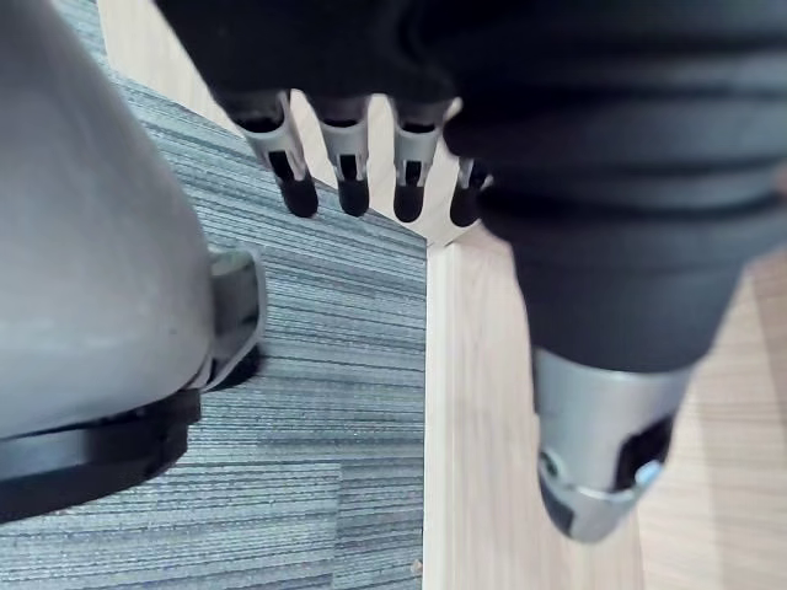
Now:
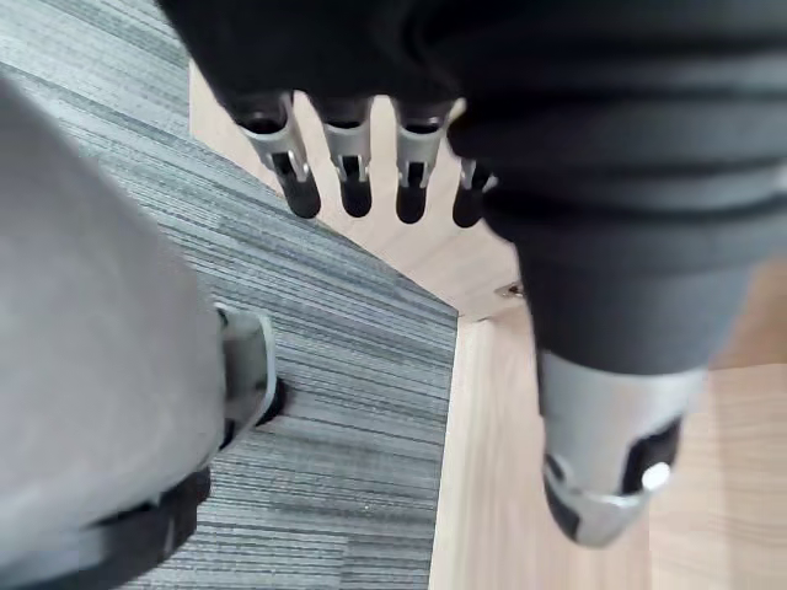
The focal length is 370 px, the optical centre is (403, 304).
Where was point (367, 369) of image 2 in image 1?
[339, 306]
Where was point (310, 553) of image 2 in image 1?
[305, 481]
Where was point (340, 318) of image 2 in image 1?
[304, 258]
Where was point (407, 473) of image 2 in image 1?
[392, 400]
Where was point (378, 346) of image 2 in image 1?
[347, 282]
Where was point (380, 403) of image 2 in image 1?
[357, 337]
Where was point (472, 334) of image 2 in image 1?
[441, 261]
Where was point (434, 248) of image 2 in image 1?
[389, 167]
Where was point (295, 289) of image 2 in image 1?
[252, 230]
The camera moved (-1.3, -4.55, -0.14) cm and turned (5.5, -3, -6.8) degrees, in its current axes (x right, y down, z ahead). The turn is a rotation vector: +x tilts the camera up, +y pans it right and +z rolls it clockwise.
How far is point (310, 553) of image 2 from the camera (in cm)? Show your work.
In image 1: (305, 481)
Lens distortion: small
Corrected for the turn = (305, 481) rotated by (-5.5, 3, 6.8) degrees = (298, 511)
Disparity in y = 511 - 553 = -42 px
Pixels from centre = 511 - 304 = 207 px
Depth = (focal length * move down - pixels from centre * move ahead) / disparity = (370 * (-4.55) - 207 * (-0.14)) / (-42) = (-1683.5 - (-28.98)) / (-42) = -1654.52 / (-42) = 39.4 cm
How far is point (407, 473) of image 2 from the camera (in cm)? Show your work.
In image 1: (392, 400)
Lens distortion: small
Corrected for the turn = (392, 400) rotated by (-5.5, 3, 6.8) degrees = (398, 438)
Disparity in y = 438 - 473 = -35 px
Pixels from centre = 438 - 304 = 134 px
Depth = (focal length * move down - pixels from centre * move ahead) / disparity = (370 * (-4.55) - 134 * (-0.14)) / (-35) = (-1683.5 - (-18.76)) / (-35) = -1664.74 / (-35) = 47.6 cm
